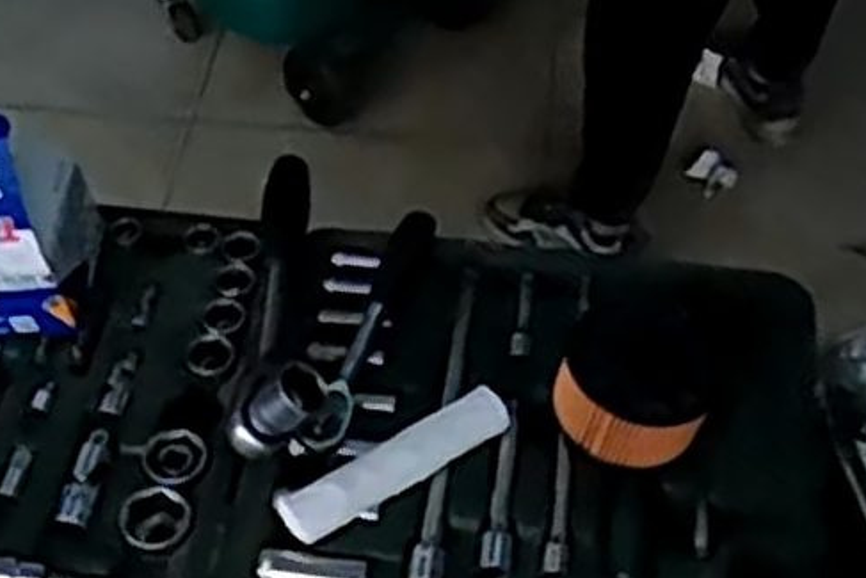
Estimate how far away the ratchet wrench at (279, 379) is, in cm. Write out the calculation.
Opposite edges: (303, 161), (257, 460)
Actual span across the view ~ 19.8 cm
Apparent span = sqrt((303 - 257)**2 + (460 - 161)**2) = 303 px
Focal length ~ 1350 px
Depth = focal length * actual span / apparent span = 1350 * 19.8 / 303 = 88.2 cm
